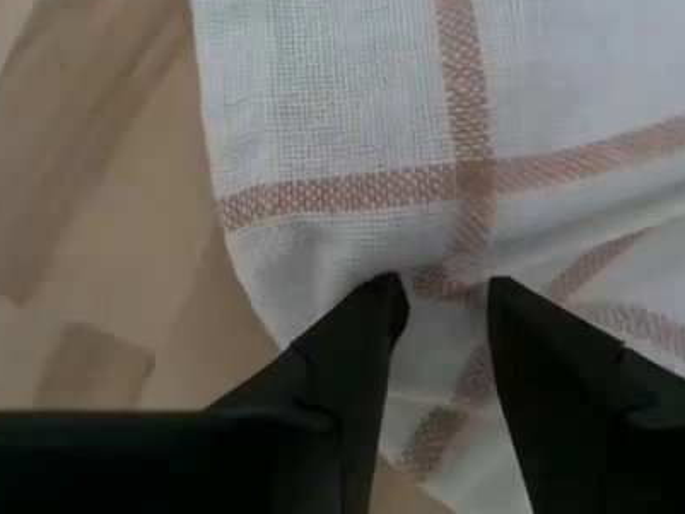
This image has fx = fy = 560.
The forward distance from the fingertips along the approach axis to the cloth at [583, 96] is 1.6 cm.
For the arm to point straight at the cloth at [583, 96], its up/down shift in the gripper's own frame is 3.9 cm up.
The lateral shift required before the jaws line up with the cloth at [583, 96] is 2.8 cm to the right.
